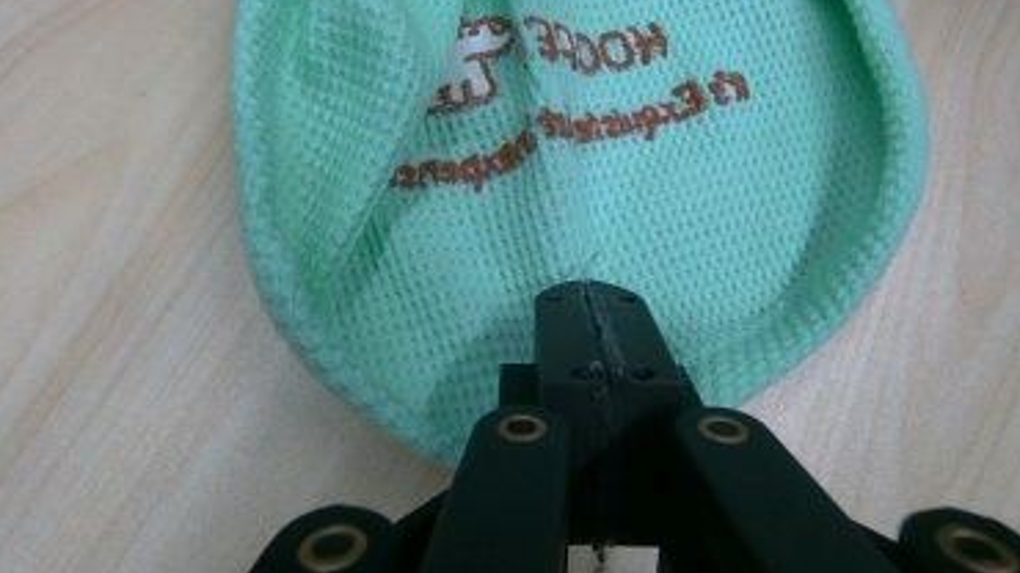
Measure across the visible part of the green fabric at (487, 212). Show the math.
Real size: about 12.0 cm
Edge pixels: (243, 212), (911, 212)
Size in the image = 911 - 243 = 668 px
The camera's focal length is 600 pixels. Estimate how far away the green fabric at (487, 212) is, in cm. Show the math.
Depth = focal length * real size / size in the image = 600 * 12.0 / 668 = 10.8 cm
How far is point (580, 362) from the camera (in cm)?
7.9
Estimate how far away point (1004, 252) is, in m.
0.128
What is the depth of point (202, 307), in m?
0.109
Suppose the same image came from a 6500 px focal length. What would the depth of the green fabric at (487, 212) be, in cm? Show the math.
Depth = focal length * real size / size in the image = 6500 * 12.0 / 668 = 116.8 cm
